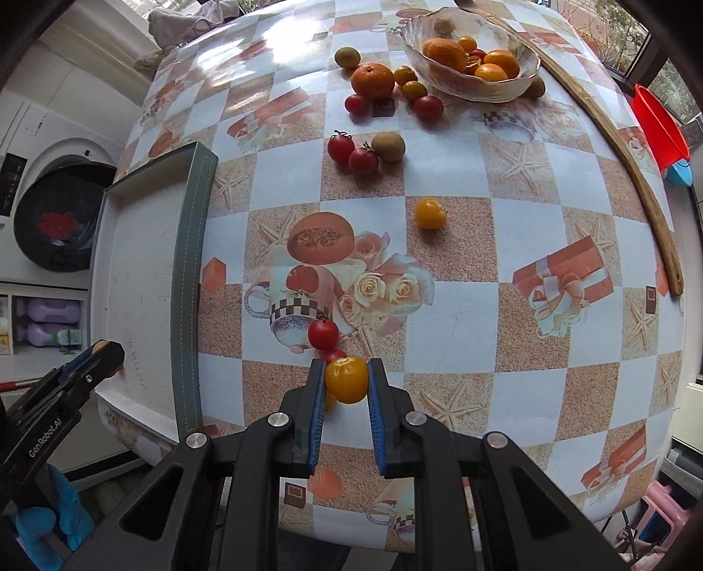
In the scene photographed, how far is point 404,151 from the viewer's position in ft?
0.574

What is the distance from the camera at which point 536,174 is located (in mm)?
160

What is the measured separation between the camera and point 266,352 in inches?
8.14

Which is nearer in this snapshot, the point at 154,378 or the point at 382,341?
the point at 382,341

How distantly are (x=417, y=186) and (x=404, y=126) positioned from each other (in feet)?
0.198

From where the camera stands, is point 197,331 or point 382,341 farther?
point 197,331

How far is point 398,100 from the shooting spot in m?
0.191

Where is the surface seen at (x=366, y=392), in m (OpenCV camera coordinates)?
(0.009, 0.039, 0.110)

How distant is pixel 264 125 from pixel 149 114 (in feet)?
1.006

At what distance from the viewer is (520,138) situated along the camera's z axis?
0.164m

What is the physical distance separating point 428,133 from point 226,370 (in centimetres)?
26.5

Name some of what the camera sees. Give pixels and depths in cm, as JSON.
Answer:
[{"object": "table", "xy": [483, 307], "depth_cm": 16.9}]

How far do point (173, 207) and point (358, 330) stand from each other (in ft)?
0.777

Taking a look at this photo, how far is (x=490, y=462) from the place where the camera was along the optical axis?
54 millimetres

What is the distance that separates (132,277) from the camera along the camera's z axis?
252mm

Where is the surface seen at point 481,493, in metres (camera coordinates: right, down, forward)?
(0.037, 0.053, 0.052)

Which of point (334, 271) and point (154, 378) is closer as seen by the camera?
point (334, 271)

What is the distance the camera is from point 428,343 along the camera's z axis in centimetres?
17.7
